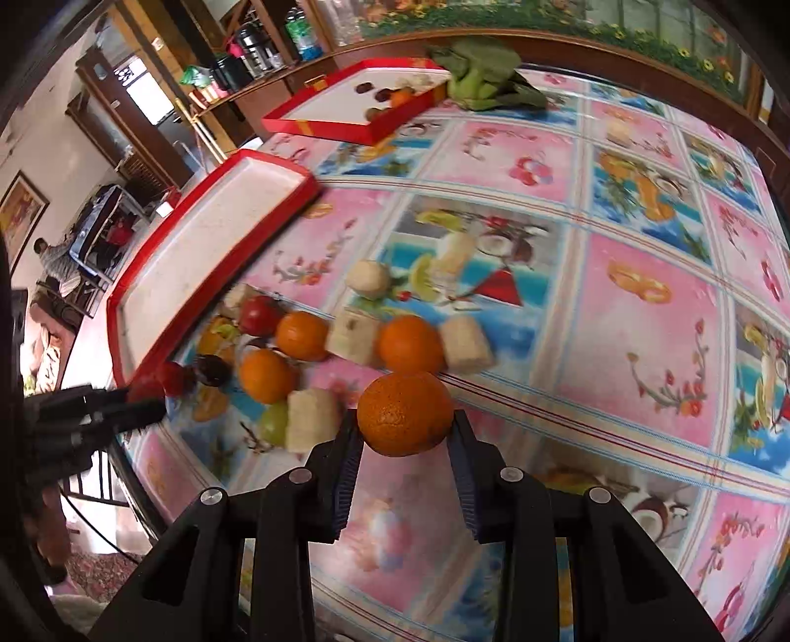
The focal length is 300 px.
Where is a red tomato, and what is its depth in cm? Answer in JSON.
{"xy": [259, 317], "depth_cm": 20.1}
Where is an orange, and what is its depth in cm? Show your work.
Location: (404, 413)
Edge pixels: (360, 428), (450, 398)
Size in the image = sqrt((450 - 360)^2 + (428 - 398)^2) = 95 px
Physical size: about 3.6 cm
Distance = focal length * physical size / size in the image = 300 * 3.6 / 95 = 11.4 cm
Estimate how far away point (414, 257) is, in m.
0.21
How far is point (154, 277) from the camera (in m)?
0.30
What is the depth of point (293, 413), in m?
0.16
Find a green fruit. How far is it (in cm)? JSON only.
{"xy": [272, 424], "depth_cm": 16.4}
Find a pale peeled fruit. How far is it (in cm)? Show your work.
Location: (369, 277)
Edge pixels: (362, 296), (374, 261)
Size in the image = sqrt((374 - 362)^2 + (296 - 261)^2) = 37 px
Physical size: about 2.5 cm
Distance = focal length * physical size / size in the image = 300 * 2.5 / 37 = 20.3 cm
